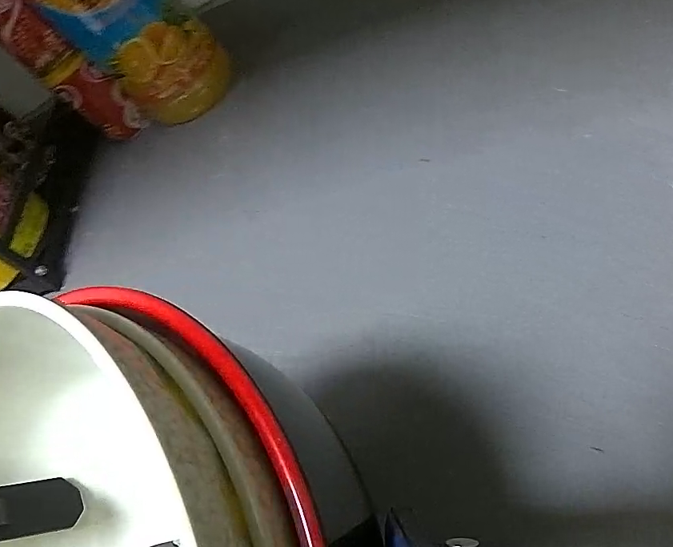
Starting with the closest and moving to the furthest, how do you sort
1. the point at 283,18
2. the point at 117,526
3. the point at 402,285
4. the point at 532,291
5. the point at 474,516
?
the point at 117,526 < the point at 474,516 < the point at 532,291 < the point at 402,285 < the point at 283,18

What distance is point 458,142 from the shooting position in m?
0.312

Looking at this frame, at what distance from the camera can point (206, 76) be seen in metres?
0.425

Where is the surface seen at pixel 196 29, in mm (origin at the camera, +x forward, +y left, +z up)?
(410, 101, 185)

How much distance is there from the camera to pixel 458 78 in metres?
0.336

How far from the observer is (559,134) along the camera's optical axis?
0.285 metres

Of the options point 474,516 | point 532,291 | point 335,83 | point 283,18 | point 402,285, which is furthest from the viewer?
point 283,18

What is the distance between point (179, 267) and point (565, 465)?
0.258 m

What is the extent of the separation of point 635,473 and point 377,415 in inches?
4.48

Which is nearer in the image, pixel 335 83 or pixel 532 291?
pixel 532 291

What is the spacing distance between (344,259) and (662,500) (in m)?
0.191

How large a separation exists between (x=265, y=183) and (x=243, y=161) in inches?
1.31

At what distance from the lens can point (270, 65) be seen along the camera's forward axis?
1.427 ft

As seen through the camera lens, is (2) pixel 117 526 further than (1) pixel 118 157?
No

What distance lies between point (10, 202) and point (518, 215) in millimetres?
363

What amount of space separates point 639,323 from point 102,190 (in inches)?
16.26

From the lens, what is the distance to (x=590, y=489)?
198mm

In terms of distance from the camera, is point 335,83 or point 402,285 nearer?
point 402,285

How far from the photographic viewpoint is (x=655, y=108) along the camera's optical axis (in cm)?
26.6

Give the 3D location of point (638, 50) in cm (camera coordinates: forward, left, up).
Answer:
(28.8, -16.7, 13.2)

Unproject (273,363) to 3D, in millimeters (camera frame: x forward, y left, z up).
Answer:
(296, 32, -45)

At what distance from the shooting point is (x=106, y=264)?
1.351 feet

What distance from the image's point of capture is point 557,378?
22.6cm
